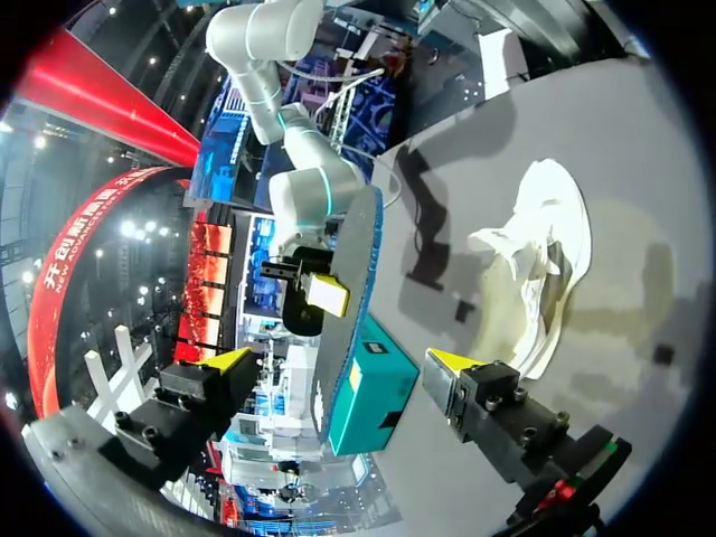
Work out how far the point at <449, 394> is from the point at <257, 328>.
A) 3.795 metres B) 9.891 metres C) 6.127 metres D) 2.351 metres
C)
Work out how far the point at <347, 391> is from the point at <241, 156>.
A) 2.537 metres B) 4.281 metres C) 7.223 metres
A)
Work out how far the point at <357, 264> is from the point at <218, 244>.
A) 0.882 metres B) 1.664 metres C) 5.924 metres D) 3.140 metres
C)
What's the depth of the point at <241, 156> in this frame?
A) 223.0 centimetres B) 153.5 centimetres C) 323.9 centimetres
A)
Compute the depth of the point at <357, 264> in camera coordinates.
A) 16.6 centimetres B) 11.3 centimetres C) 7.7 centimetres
A)
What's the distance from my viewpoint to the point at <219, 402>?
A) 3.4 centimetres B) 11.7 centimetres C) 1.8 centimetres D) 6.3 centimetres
D)
